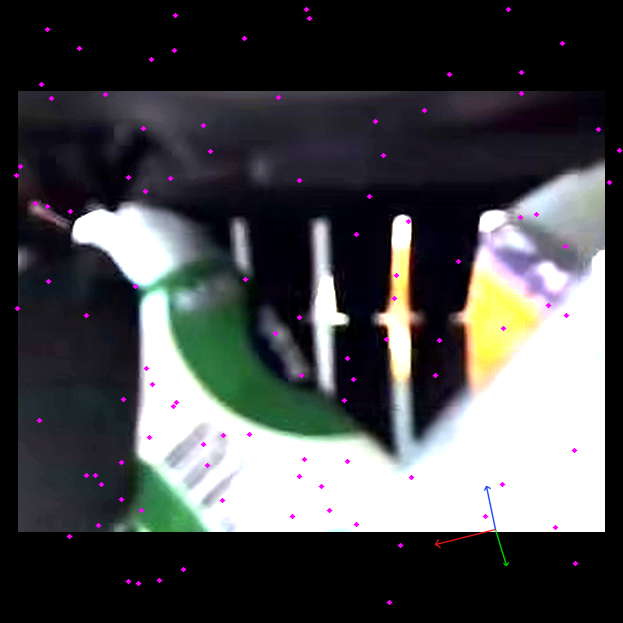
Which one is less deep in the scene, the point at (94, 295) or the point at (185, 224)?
The point at (94, 295)
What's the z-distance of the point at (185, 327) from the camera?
About 6.6 cm
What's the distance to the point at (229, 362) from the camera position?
About 6.7 cm
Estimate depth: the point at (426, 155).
About 6.4 cm
